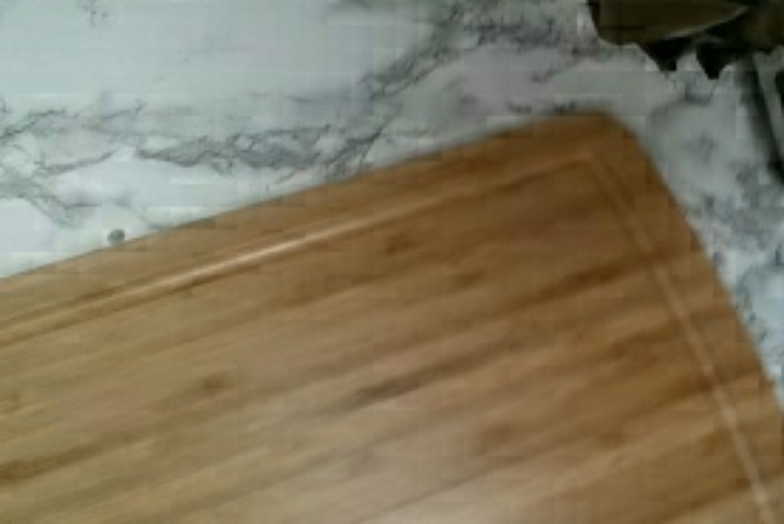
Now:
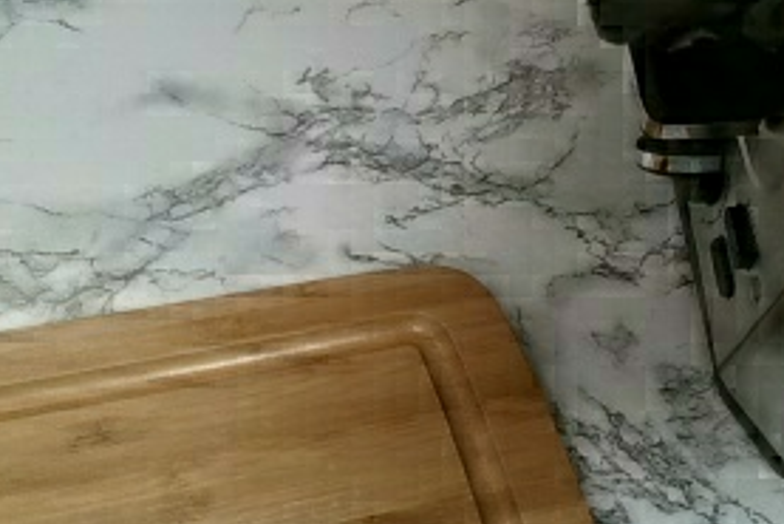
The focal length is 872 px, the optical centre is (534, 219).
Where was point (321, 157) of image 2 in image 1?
[476, 38]
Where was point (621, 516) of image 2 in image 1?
[722, 259]
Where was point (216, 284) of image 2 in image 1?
[431, 138]
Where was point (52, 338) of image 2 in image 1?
[351, 186]
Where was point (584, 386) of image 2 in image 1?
[687, 180]
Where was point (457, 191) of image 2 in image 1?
[576, 53]
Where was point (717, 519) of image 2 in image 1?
[780, 253]
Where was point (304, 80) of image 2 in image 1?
out of view
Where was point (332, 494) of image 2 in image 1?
[553, 262]
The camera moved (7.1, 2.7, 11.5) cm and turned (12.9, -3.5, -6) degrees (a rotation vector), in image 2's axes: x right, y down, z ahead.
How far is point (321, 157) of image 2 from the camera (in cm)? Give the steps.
In image 1: (476, 38)
Lens distortion: small
With the camera's turn undone = (476, 38) rotated by (-12.9, 3.5, 6) degrees = (539, 235)
Shift in x = 539 - 321 = 218 px
Pixels from centre = 539 - 534 = 5 px
Depth = (focal length * move right - pixels from centre * move ahead) / shift = (872 * 7.1 - 5 * 11.5) / 218 = (6191.2 - 57.5) / 218 = 6133.7 / 218 = 28.1 cm
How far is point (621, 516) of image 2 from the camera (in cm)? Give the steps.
In image 1: (722, 259)
Lens distortion: small
With the camera's turn undone = (722, 259) rotated by (-12.9, 3.5, 6) degrees = (771, 487)
Shift in x = 771 - 621 = 150 px
Pixels from centre = 771 - 534 = 237 px
Depth = (focal length * move right - pixels from centre * move ahead) / shift = (872 * 7.1 - 237 * 11.5) / 150 = (6191.2 - 2725.5) / 150 = 3465.7 / 150 = 23.1 cm
